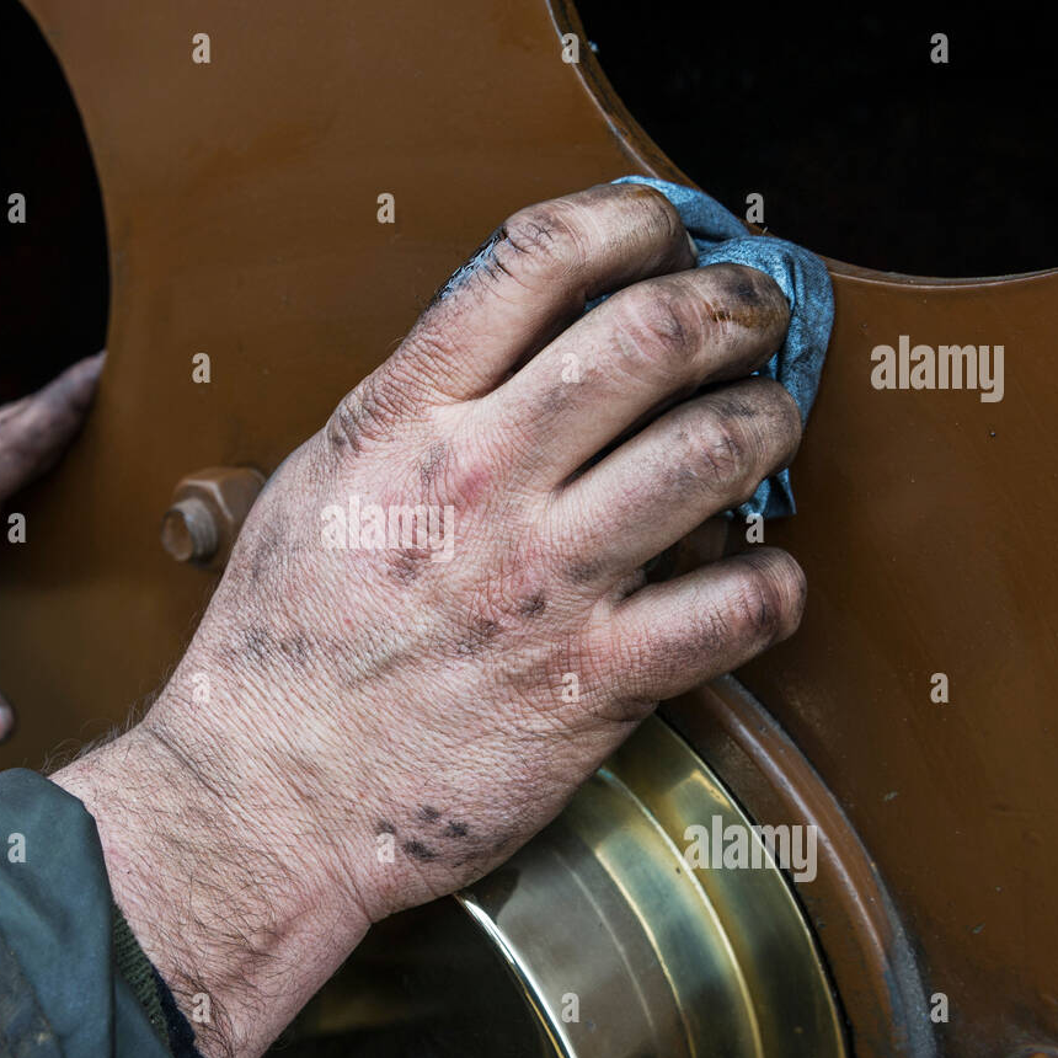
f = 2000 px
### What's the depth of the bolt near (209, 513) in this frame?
~0.556 metres

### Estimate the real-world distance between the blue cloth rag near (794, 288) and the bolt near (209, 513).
~0.181 metres

